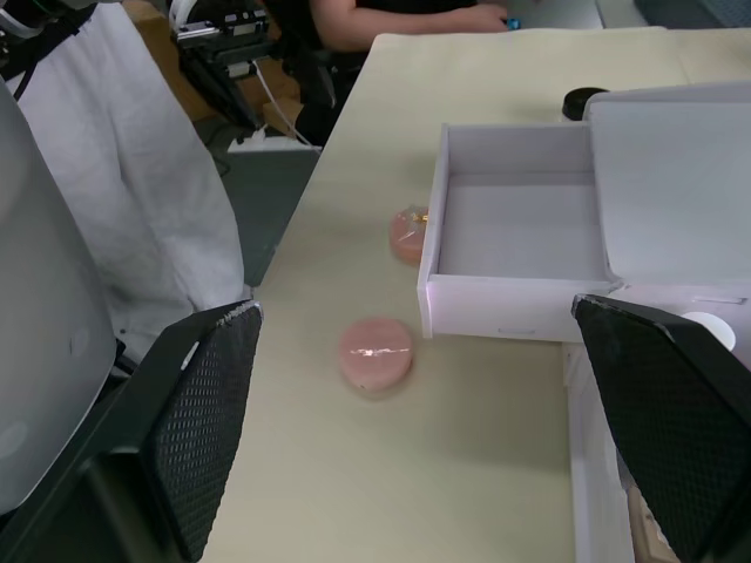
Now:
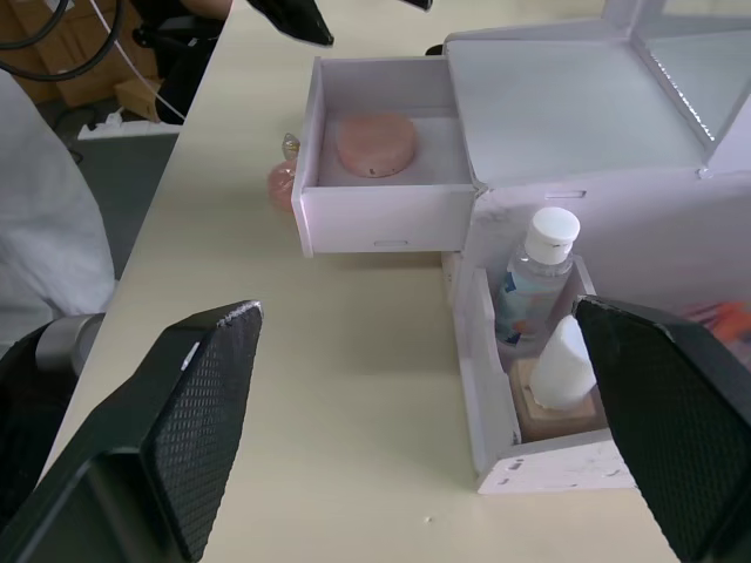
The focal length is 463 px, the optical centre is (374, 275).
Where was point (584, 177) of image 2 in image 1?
[747, 286]
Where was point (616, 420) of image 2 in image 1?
on the gripper
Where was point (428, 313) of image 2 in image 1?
[541, 390]
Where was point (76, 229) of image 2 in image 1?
[217, 238]
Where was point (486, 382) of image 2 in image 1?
[598, 491]
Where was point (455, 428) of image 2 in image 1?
[558, 527]
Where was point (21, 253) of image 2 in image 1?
[171, 256]
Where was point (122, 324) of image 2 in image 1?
hidden
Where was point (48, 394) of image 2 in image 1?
hidden
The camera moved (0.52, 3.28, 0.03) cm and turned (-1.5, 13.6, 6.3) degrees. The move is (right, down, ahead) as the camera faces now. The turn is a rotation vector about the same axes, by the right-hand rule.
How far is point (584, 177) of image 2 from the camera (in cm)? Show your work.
In image 1: (747, 286)
Lens distortion: too large to triangulate
Estimated depth ≈ 22.5 cm
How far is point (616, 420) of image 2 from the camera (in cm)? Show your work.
In image 1: it moves with the camera, so can't triangulate
Estimated depth ≈ 8.6 cm
